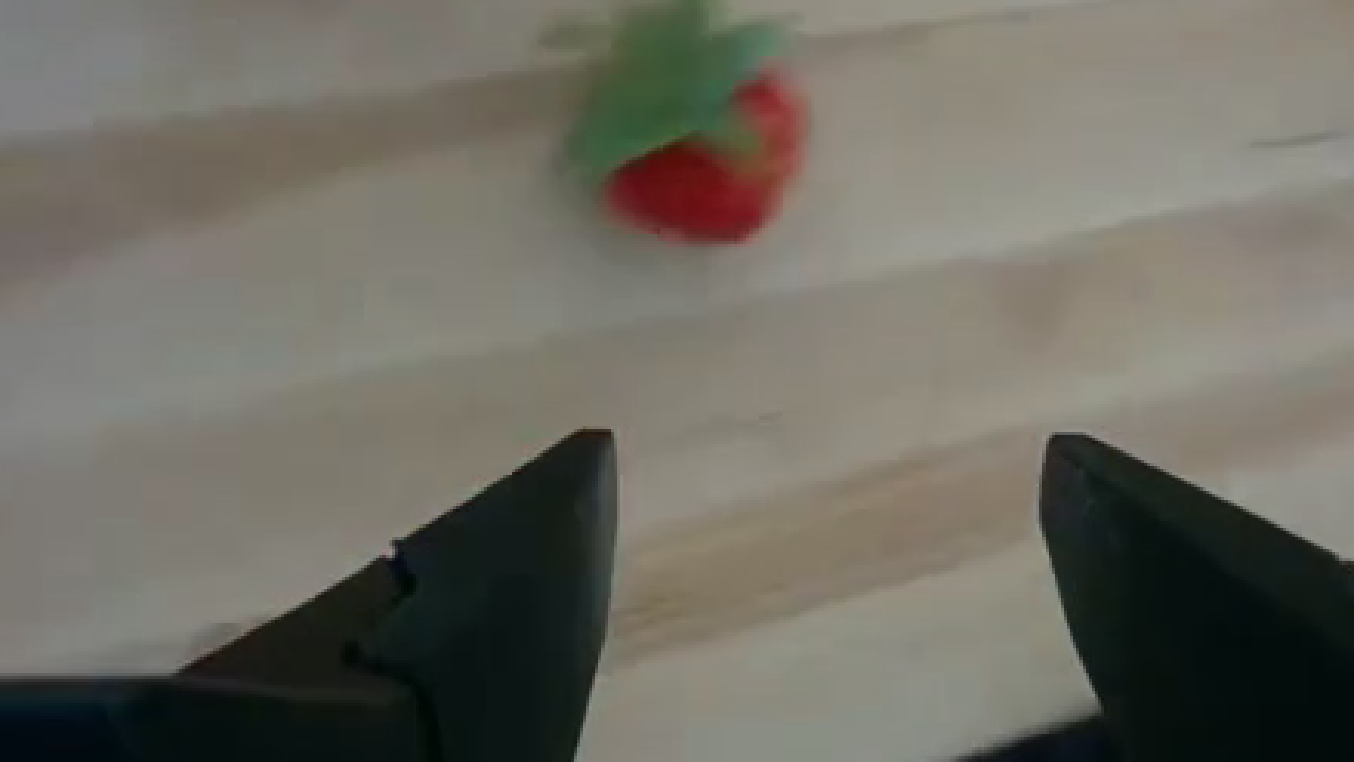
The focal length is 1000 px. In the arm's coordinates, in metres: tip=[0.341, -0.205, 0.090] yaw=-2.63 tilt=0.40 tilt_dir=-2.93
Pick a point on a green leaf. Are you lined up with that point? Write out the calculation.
Green leaf: pixel (646, 100)
Going straight down, the gripper lands at: (632, 222)
Offset right in the image: about 0.004 m
Offset up in the image: about 0.022 m
Image right, in the arm's axes = (cos(yaw), sin(yaw)) = (cos(-2.63), sin(-2.63)) = (-0.872, -0.490)
Image up, in the arm's axes = (-sin(yaw), cos(yaw)) = (0.490, -0.872)
Move = offset right * image right + offset up * image up = 0.004 * (-0.872, -0.490) + 0.022 * (0.490, -0.872) = (0.007, -0.021) m
New position = tip + move = (0.341, -0.205) + (0.007, -0.021) = (0.348, -0.226) m
Distance to move = sqrt(0.007^2 + (-0.021)^2) = 0.022 m
Lined up (within 0.02 m)? 0.022 >= 0.02, so no
